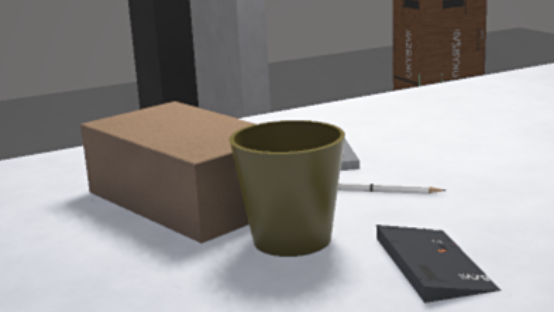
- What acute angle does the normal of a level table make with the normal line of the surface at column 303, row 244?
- About 81°
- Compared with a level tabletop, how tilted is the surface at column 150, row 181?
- About 90°
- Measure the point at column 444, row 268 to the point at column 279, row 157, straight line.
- About 12.7 centimetres
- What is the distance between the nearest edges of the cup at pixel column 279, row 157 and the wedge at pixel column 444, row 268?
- About 3.0 centimetres
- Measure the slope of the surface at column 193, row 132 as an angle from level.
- About 0°
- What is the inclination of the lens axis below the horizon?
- About 18°
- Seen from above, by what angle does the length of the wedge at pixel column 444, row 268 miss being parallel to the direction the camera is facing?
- About 9°
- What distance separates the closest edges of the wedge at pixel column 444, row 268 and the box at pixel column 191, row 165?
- About 8.9 centimetres
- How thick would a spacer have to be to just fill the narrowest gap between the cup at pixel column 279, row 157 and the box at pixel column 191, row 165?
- About 0.7 centimetres
